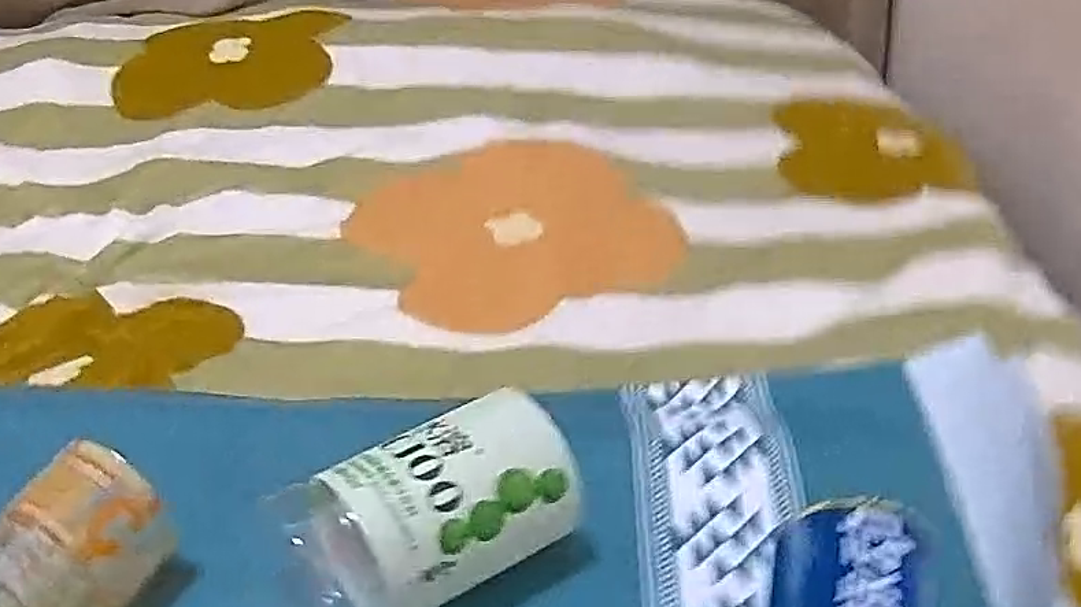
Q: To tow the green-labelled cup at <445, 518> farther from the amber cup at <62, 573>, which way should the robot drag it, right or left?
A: right
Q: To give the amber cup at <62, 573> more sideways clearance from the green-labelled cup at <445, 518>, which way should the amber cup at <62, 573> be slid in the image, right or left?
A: left
